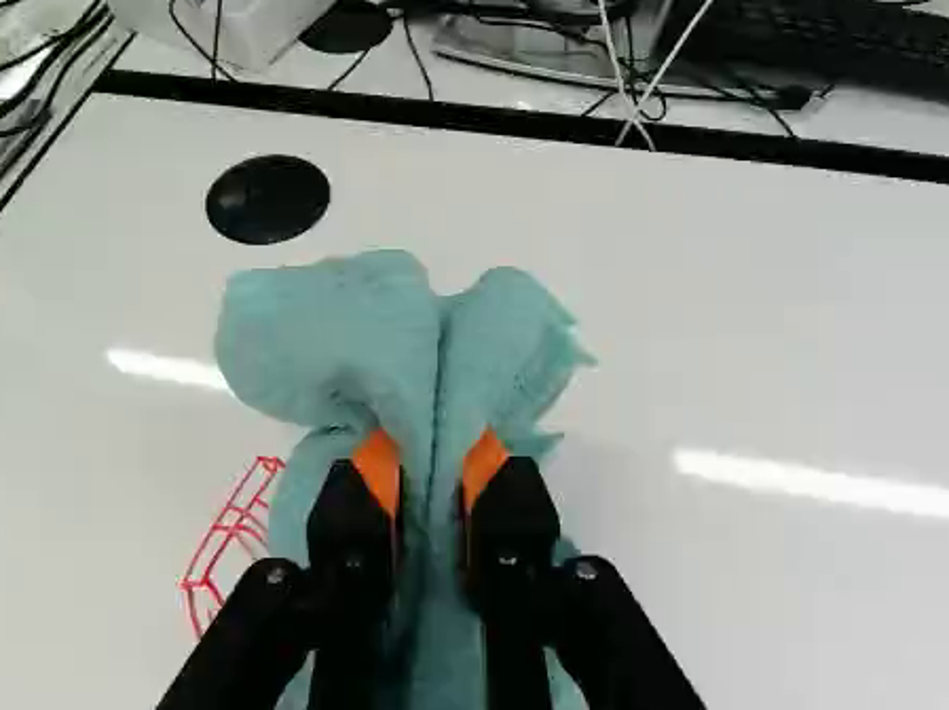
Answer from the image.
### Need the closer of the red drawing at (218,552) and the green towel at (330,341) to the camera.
the green towel

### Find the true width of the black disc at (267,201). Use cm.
8.5 cm

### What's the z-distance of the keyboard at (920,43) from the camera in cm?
41.1 cm

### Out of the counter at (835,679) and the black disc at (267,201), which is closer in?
the counter

